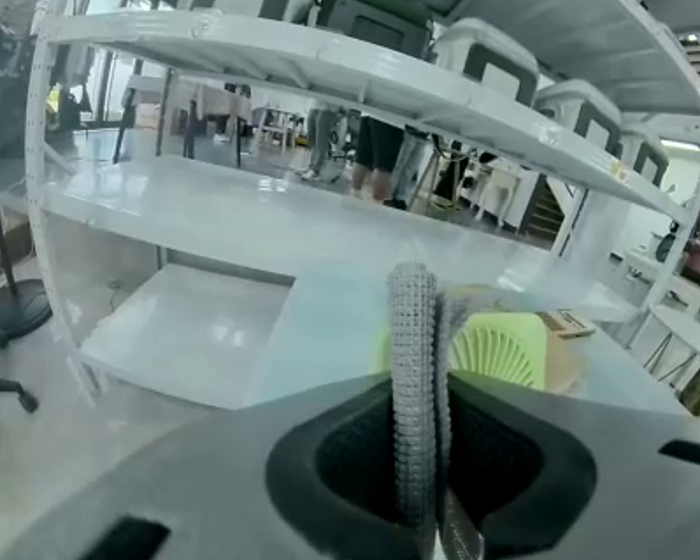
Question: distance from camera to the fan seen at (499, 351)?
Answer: About 6.0 inches

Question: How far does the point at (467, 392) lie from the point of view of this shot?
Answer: About 3.3 inches

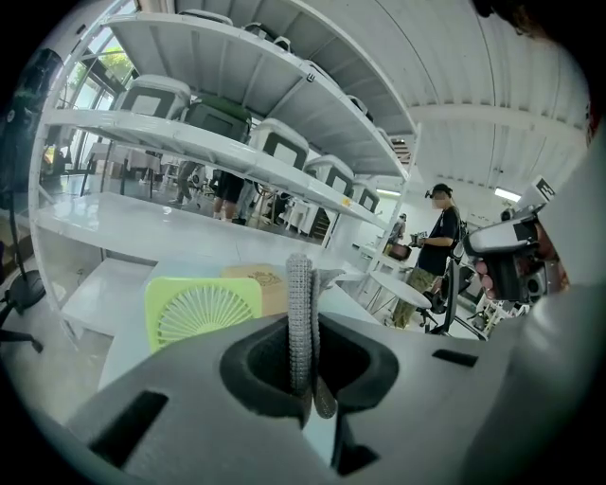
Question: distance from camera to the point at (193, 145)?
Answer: About 12.1 inches

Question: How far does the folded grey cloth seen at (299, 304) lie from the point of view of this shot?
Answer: About 3.0 inches

